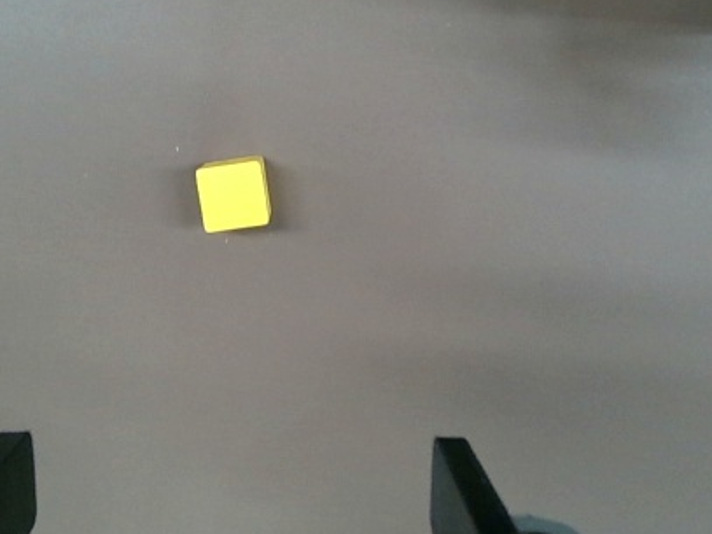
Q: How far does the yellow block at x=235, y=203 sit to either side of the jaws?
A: Estimate: 2.3 cm left.
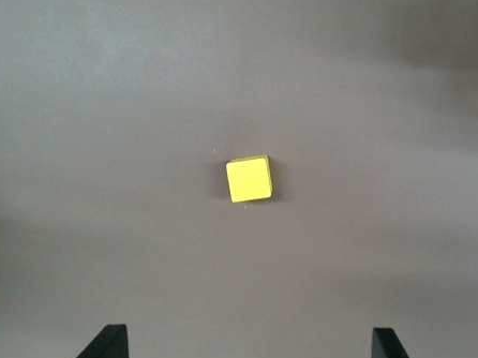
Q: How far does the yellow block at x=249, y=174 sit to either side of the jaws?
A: Estimate: 2.5 cm left.
